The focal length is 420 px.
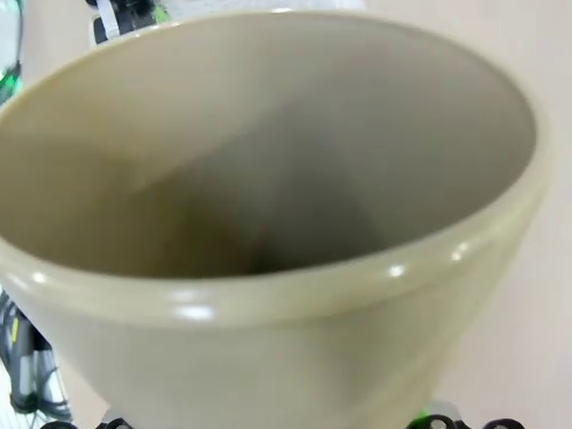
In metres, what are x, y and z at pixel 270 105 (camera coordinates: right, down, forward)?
(-0.004, -0.029, 0.110)

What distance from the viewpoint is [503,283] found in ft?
0.984

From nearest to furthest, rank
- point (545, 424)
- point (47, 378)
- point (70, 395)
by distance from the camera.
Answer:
point (545, 424), point (70, 395), point (47, 378)

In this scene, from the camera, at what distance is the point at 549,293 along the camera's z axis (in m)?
0.291

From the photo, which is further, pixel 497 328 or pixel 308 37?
pixel 497 328

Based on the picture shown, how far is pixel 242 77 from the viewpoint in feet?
0.346

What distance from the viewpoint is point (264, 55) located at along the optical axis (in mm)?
103

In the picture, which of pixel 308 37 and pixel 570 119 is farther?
pixel 570 119

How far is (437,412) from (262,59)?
101 millimetres

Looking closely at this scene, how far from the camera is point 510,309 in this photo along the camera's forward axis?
0.979 feet

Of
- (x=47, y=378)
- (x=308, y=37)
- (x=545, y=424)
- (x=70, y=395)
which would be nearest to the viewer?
(x=308, y=37)

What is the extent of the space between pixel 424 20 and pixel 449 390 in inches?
11.99

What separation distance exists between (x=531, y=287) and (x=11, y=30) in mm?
773

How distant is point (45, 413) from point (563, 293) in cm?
73.1

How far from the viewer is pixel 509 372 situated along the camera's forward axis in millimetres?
297

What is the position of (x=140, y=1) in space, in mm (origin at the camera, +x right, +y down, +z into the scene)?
(-96, -143, 248)

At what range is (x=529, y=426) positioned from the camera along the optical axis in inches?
11.41

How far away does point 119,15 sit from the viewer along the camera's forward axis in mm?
230

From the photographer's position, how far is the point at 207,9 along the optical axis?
0.323 metres

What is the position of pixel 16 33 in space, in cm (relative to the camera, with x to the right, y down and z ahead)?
(-43.6, -30.4, 55.1)

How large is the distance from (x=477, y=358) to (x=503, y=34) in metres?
0.268

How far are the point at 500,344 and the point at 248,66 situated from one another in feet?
0.990

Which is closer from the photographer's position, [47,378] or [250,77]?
[250,77]
